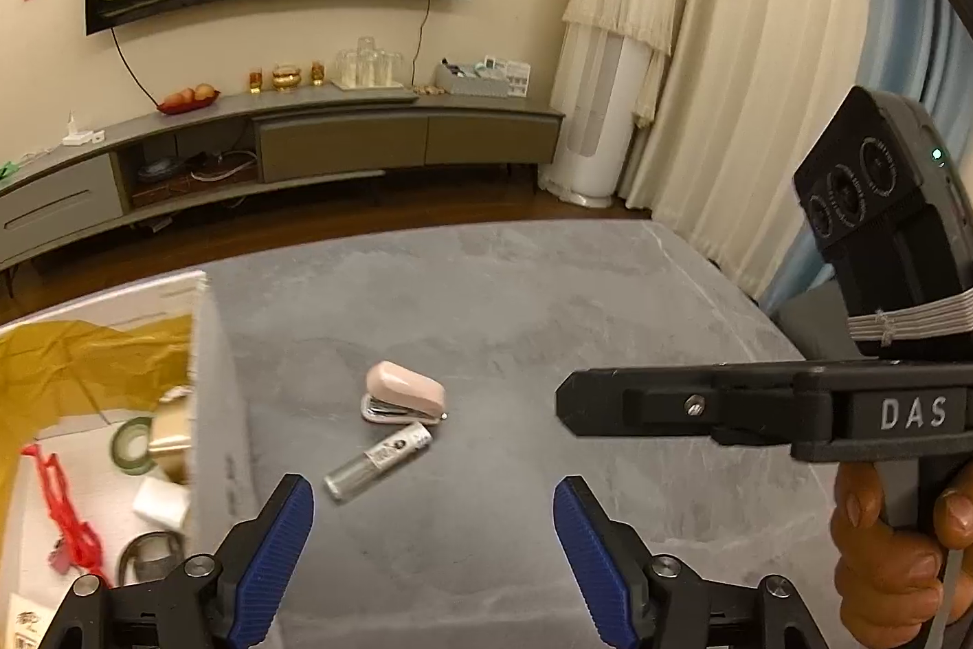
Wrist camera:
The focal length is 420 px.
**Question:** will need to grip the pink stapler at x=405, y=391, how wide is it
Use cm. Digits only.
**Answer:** 5.6

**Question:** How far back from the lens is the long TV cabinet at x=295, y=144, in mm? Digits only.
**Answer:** 1165

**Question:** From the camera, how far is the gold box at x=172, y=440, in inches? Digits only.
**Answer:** 8.9

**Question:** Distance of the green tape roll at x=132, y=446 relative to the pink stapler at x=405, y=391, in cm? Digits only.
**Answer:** 22.0

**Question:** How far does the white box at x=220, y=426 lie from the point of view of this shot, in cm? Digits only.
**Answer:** 19.4

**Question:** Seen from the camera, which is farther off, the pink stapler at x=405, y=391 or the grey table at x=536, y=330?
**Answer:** grey table

